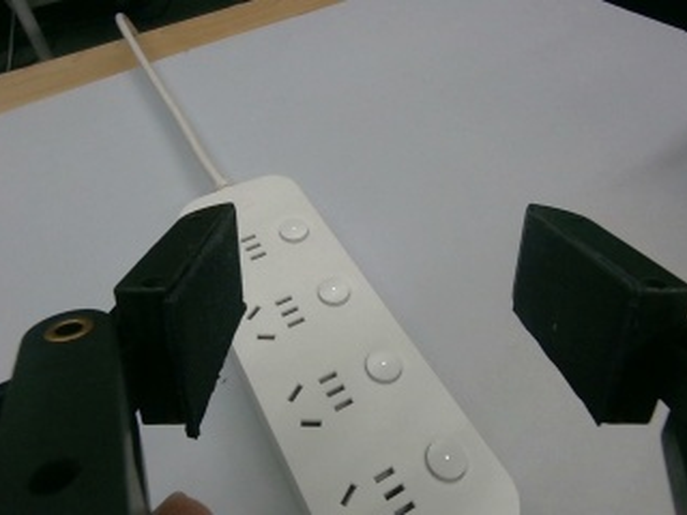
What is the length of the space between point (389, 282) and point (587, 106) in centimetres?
24.0

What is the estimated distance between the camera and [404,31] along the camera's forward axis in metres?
0.442

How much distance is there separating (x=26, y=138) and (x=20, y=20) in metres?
1.560

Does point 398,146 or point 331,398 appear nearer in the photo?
point 331,398

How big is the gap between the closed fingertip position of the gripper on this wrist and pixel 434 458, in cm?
9.2

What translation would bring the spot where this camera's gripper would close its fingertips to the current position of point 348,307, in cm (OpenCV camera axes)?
(-0.8, 2.1, 9.8)

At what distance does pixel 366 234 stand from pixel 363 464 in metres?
0.142

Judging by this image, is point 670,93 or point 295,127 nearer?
point 295,127

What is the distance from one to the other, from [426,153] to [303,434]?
22.0 centimetres

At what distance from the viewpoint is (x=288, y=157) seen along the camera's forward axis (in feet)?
1.059

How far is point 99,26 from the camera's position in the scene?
1776 mm

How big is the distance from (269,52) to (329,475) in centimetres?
36.6

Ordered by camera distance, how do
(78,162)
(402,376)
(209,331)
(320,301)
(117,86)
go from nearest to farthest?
1. (209,331)
2. (402,376)
3. (320,301)
4. (78,162)
5. (117,86)

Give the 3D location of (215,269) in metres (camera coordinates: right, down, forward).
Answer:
(-0.025, 0.002, 0.092)

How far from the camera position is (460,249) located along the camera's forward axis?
271 mm

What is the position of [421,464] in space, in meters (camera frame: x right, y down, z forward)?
(0.028, 0.074, 0.167)

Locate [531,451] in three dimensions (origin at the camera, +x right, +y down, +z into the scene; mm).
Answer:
(81, 84, 199)

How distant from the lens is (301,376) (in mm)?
188

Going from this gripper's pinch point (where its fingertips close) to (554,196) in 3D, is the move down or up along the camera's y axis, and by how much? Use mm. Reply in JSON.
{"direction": "up", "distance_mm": 42}

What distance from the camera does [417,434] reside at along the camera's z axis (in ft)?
0.570

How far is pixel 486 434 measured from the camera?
0.668 feet

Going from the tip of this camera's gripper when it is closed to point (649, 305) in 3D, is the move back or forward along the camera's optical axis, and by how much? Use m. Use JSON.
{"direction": "back", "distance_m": 0.039}

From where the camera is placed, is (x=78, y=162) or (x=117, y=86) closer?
(x=78, y=162)

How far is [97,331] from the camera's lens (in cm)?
7.2

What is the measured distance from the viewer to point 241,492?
0.619ft

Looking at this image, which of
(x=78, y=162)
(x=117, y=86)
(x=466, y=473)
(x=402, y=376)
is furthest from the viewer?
(x=117, y=86)
